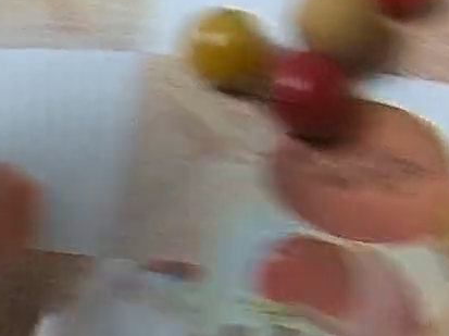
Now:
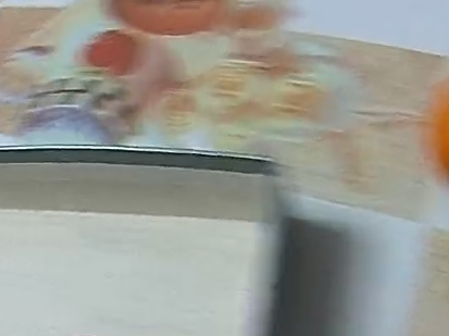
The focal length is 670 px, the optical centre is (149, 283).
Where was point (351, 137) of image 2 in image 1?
out of view
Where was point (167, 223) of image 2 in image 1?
out of view
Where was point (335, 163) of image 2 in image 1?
out of view
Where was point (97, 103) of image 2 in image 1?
out of view
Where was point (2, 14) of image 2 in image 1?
out of view
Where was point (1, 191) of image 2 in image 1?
out of view
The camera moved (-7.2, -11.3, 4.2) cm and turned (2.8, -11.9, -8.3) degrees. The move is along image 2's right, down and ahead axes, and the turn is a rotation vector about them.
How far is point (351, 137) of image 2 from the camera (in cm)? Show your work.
In image 1: out of view, so can't triangulate
Estimated depth ~ 20.5 cm
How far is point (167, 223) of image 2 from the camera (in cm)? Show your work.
In image 1: out of view, so can't triangulate
Estimated depth ~ 21.3 cm
